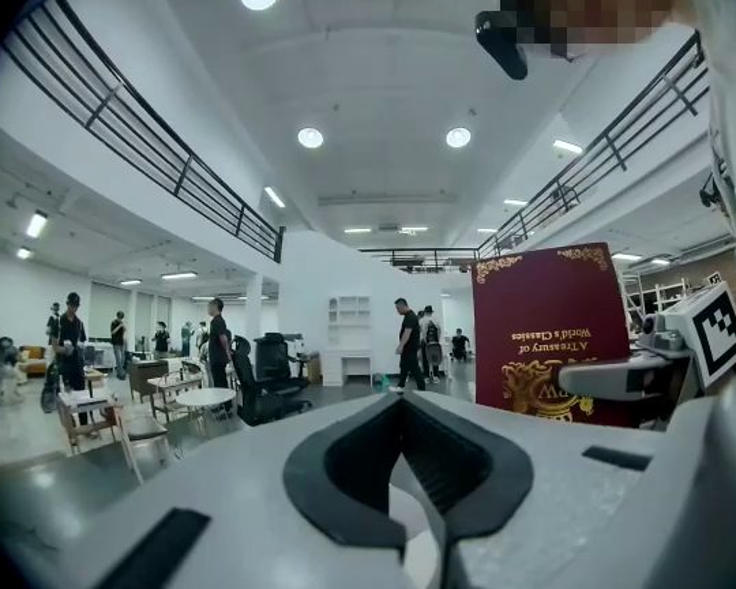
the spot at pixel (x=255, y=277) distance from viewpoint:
425.5 cm
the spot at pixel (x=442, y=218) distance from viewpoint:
824.0 cm
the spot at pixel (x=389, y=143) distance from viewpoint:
477.0 cm
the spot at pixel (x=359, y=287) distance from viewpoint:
481.9 cm
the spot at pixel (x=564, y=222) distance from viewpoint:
241.8 cm
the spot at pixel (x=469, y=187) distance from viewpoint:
605.1 cm
